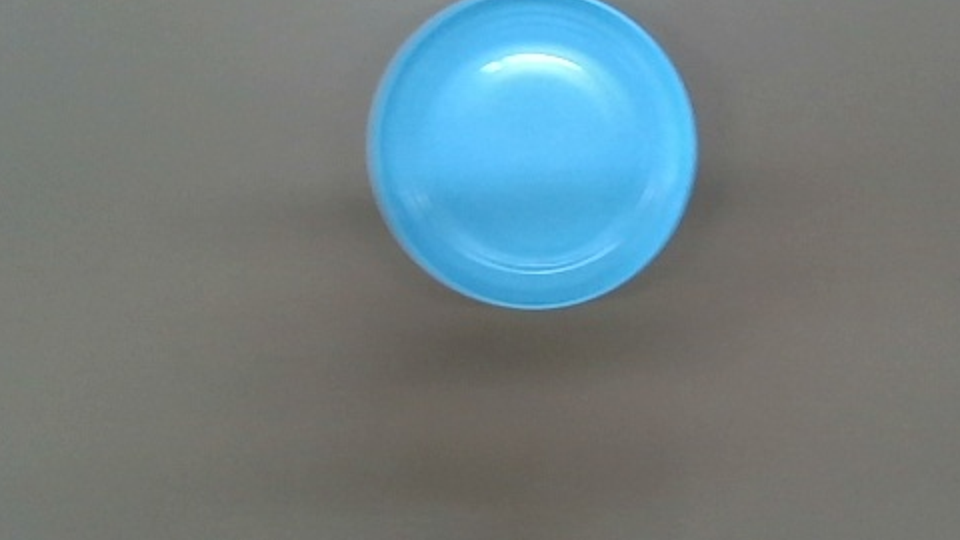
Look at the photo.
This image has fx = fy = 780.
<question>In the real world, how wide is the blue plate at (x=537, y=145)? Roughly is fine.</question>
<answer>Around 20 centimeters</answer>
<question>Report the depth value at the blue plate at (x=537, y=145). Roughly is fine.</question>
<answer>Around 49 centimeters</answer>
